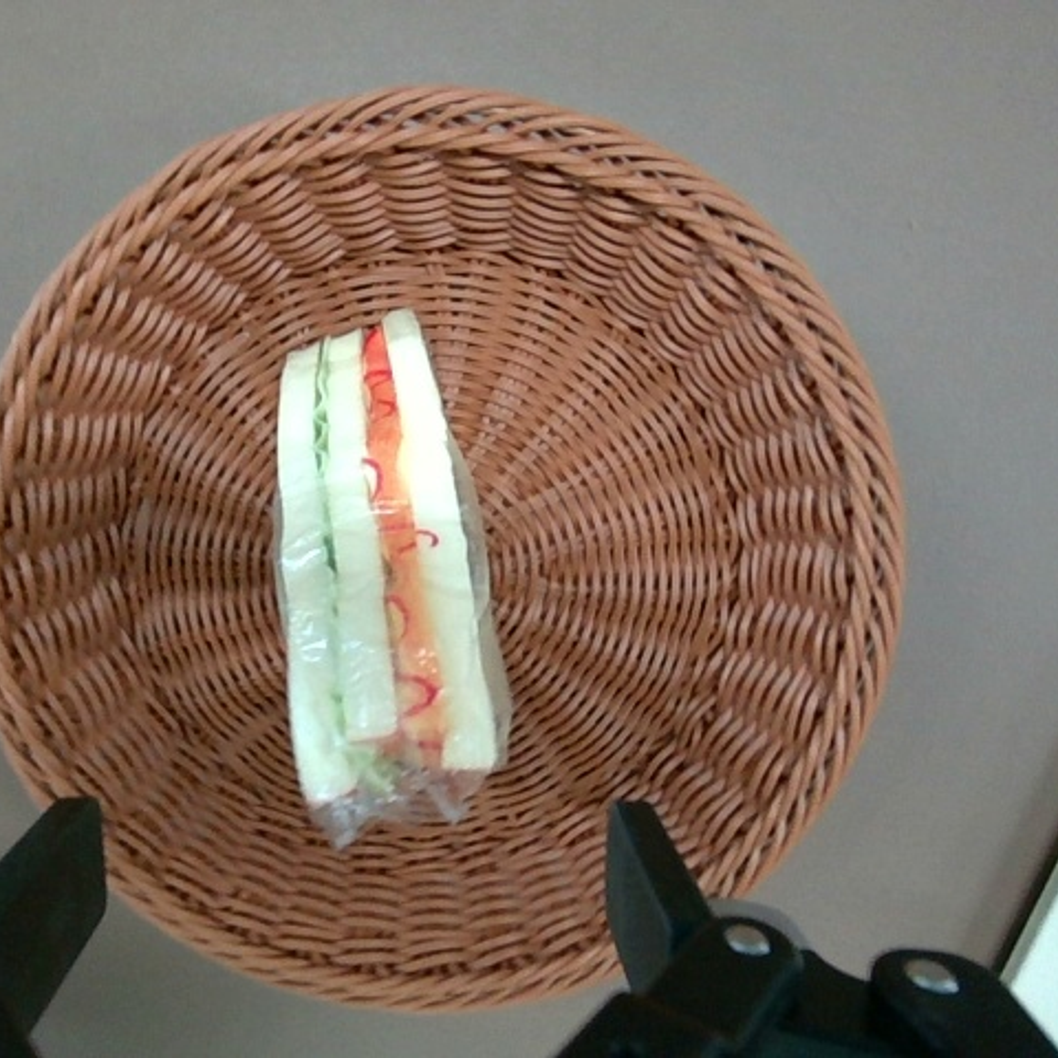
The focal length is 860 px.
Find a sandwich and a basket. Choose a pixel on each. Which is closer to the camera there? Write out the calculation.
Sandwich: at (382, 585), depth ≈ 21.1 cm
Basket: at (706, 441), depth ≈ 30.0 cm
Compare the depths: 21.1 < 30.0
Closer to the camera: sandwich
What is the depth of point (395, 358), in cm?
24.0
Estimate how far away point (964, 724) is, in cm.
33.0
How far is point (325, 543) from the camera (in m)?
0.22
